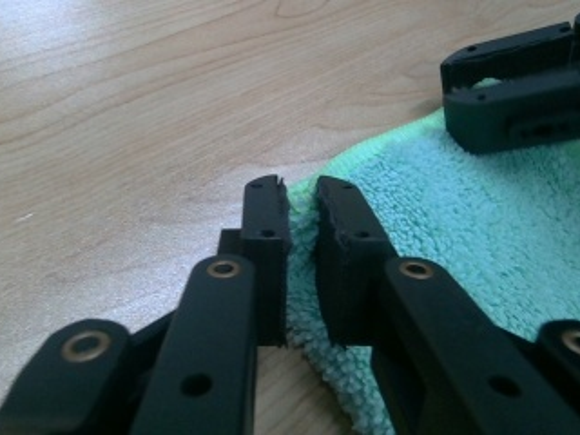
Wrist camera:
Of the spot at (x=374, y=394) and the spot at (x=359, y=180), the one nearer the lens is the spot at (x=374, y=394).
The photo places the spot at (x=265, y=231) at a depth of 0.08m.
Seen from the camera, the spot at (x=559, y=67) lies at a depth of 0.13m.
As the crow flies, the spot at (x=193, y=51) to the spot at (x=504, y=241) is 0.12m.
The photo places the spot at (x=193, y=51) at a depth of 0.14m.
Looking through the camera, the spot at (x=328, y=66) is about 0.15m away.
